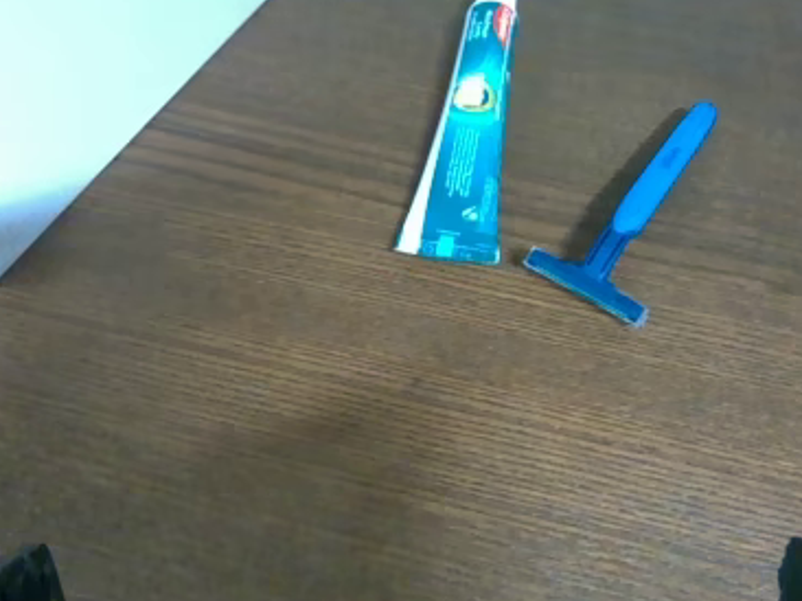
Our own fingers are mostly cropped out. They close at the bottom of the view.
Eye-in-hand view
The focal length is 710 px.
Q1. How far from the tips of my gripper is the toothpaste tube? (Unit: millimeters)
A1. 164 mm

